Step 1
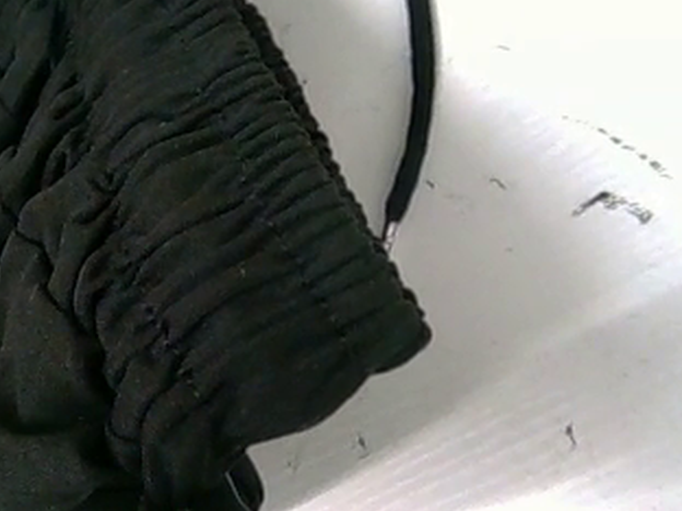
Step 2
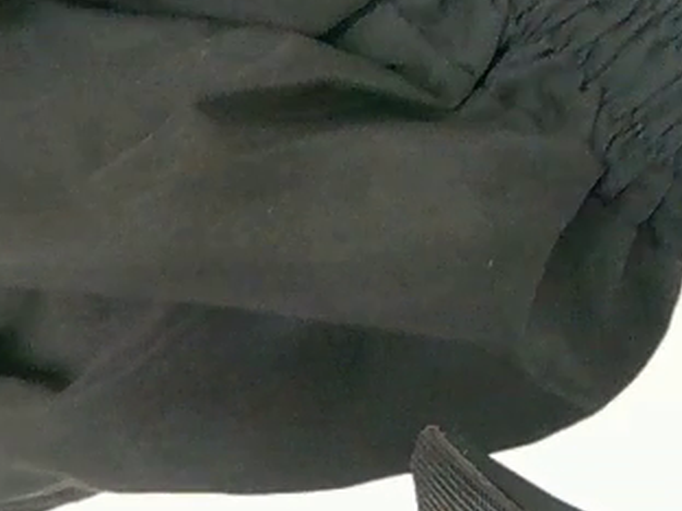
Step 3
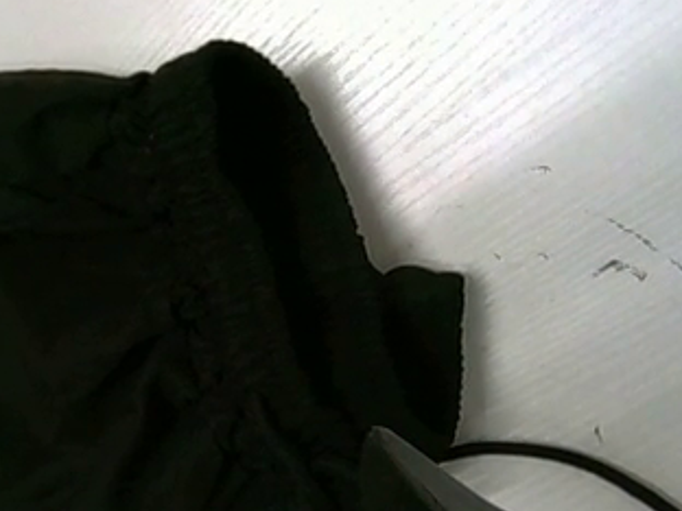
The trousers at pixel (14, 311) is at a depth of 12.0 in.
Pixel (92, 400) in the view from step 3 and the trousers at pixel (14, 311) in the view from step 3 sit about 1.9 in from each other.
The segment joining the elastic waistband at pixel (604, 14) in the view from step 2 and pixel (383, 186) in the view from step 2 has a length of 2.3 in.
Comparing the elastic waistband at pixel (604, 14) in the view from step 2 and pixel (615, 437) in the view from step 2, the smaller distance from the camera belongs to the elastic waistband at pixel (604, 14) in the view from step 2.
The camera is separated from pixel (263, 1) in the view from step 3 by 12.1 in.
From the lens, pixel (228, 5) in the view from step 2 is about 7.7 in away.
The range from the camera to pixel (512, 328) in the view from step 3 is 11.7 in.
